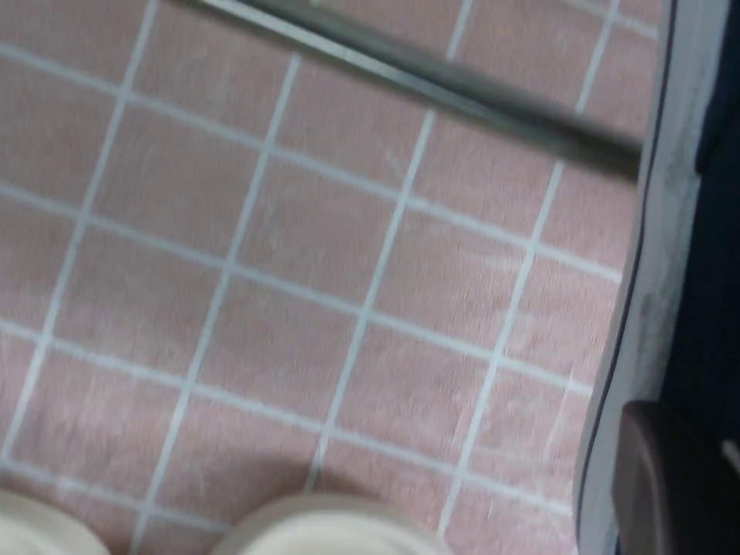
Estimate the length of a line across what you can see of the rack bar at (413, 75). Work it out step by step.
Actual span ≈ 1.6 cm
Edges: (406, 93), (425, 48)
Apparent span = sqrt((425 - 406)^2 + (93 - 48)^2) = 49 px
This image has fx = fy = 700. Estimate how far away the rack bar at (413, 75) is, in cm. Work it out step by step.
Distance from the camera = focal length * actual span / apparent span = 700 * 1.6 / 49 = 22.9 cm
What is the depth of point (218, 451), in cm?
23.7
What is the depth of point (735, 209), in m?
0.096
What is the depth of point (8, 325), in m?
0.230
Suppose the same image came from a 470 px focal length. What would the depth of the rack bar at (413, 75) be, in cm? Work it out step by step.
Distance from the camera = focal length * actual span / apparent span = 470 * 1.6 / 49 = 15.3 cm
